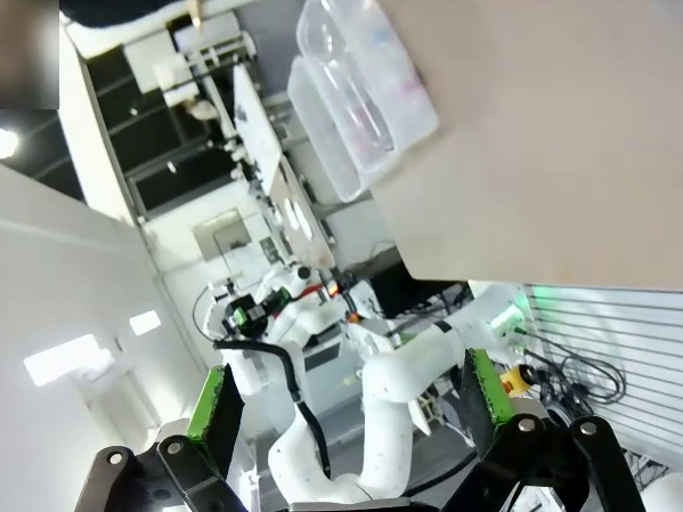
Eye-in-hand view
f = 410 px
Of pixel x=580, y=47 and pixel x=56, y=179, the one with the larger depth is pixel x=56, y=179.
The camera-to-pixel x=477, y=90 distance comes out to fifty-four centimetres.
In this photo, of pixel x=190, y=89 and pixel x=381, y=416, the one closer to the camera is pixel x=381, y=416.
